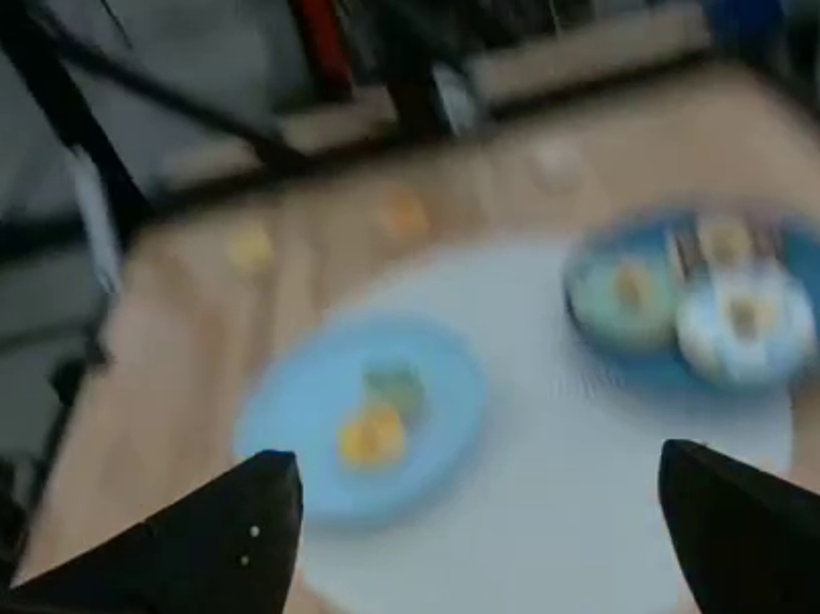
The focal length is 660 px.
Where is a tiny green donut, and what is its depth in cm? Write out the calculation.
Position in the image: (623, 285)
Edges: (572, 301), (676, 301)
Span in pixels = 676 - 572 = 104 px
Physical span ≈ 7.0 cm
Depth = focal length * physical span / span in pixels = 660 * 7.0 / 104 = 44.4 cm
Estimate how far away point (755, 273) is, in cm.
43.8
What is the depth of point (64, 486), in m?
0.519
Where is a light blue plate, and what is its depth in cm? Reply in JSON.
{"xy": [306, 397], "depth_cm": 51.0}
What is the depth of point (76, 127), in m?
0.700
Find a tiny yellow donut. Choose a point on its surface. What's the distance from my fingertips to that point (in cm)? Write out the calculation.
Where the fingertips would meet: at (482, 465), depth ≈ 10.9 cm
Tiny yellow donut: at (369, 440), depth ≈ 44.9 cm
Ahead = object depth - fingertip depth = 44.9 - 10.9 = 34.0 cm
Right of the fingertips ≈ -4.4 cm
Down from the fingertips ≈ 4.1 cm
Total distance = sqrt(ahead^2 + right^2 + down^2) = sqrt(34.0^2 + (-4.4)^2 + 4.1^2) = 34.5 cm
